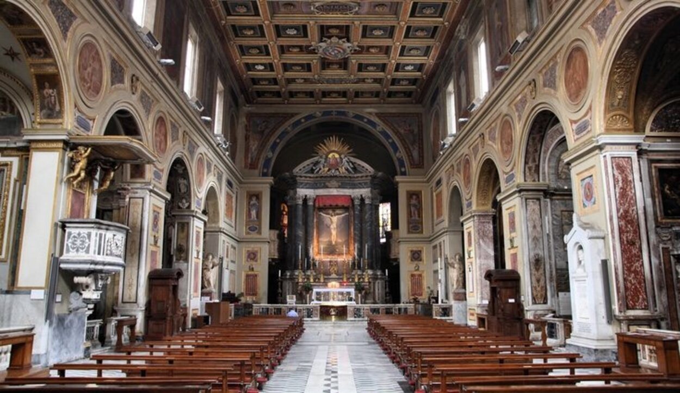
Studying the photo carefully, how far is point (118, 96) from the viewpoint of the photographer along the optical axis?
434 inches

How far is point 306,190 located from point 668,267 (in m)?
20.0

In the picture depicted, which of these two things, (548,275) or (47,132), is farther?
(548,275)

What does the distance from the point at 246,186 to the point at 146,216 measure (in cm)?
1247

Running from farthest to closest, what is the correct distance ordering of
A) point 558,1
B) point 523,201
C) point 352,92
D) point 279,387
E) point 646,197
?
1. point 352,92
2. point 523,201
3. point 558,1
4. point 646,197
5. point 279,387

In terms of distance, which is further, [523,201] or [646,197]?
[523,201]

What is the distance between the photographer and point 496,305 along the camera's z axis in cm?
1336

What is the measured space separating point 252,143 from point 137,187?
13.0 m

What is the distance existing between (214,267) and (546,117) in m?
12.3

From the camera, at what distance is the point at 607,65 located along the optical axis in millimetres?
8898

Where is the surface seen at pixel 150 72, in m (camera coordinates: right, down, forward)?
(-4.62, -3.04, 12.73)

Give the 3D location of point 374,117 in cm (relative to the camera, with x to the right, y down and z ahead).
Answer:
(167, -387, 2567)

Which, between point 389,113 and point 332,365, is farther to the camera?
point 389,113

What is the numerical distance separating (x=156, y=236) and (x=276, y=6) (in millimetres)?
8723

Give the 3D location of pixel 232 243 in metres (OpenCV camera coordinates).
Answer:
(-4.68, 2.04, 22.78)

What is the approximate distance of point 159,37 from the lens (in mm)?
13242

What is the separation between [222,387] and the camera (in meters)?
5.10

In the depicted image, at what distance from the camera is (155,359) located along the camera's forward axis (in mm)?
6324

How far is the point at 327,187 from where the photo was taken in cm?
2758

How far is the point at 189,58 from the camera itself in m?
16.6

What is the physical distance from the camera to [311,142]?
98.1 feet

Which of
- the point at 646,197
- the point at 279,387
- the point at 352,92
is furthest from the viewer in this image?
the point at 352,92

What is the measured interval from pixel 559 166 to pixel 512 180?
1.25 meters
